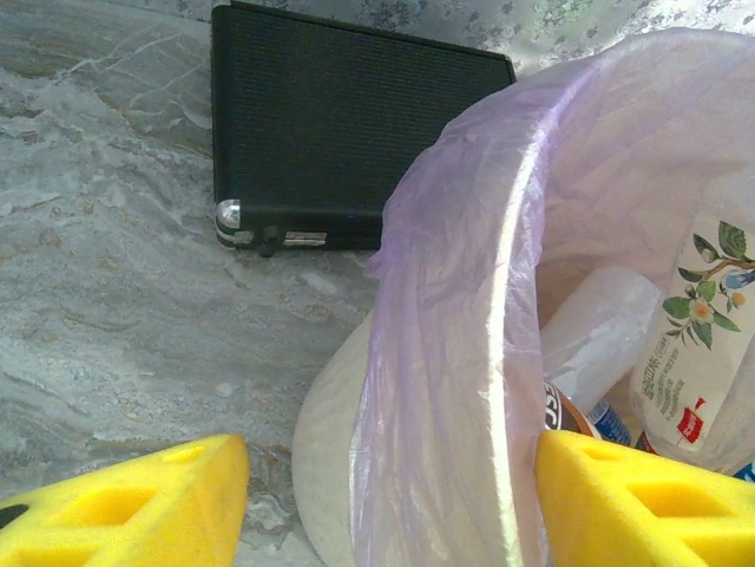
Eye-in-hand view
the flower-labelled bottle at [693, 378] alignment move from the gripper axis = right: 6.1 inches, then down: 2.9 inches
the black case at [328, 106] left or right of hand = left
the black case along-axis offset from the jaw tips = 13.2 inches
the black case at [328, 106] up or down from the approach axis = up
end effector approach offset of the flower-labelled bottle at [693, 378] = 4.9 inches
